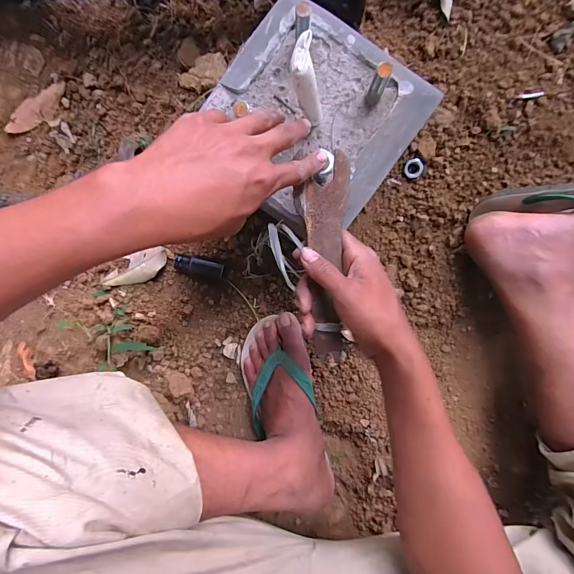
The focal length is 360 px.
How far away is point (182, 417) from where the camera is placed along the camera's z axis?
531 millimetres

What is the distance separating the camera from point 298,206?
0.351 m

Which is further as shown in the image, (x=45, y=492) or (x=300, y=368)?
(x=300, y=368)

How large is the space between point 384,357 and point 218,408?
306 mm

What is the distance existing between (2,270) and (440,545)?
1.255ft

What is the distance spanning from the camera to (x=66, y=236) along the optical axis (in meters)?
0.210

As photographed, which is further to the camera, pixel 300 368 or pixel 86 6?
pixel 86 6

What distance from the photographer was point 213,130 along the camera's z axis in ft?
0.867

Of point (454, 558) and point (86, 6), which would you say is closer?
point (454, 558)

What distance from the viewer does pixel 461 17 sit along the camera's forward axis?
1.607 ft

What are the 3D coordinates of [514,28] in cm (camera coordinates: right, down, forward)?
(30.8, -35.0, 48.4)

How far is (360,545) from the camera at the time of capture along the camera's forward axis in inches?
16.28

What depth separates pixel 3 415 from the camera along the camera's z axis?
26.4 cm

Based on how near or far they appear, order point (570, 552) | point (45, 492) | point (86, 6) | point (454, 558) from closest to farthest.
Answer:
1. point (45, 492)
2. point (454, 558)
3. point (570, 552)
4. point (86, 6)

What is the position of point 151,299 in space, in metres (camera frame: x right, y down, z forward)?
(-0.208, 0.019, 0.547)

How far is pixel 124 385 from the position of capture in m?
0.339

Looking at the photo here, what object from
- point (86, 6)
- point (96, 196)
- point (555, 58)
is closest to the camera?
point (96, 196)

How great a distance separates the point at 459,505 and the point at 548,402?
195 mm

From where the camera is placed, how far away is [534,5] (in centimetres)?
48.1

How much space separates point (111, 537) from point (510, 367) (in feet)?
1.648

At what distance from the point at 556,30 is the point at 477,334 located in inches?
16.65

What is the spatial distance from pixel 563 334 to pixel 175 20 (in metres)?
0.664

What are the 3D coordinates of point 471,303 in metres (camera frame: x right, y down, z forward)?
(0.261, 0.023, 0.507)
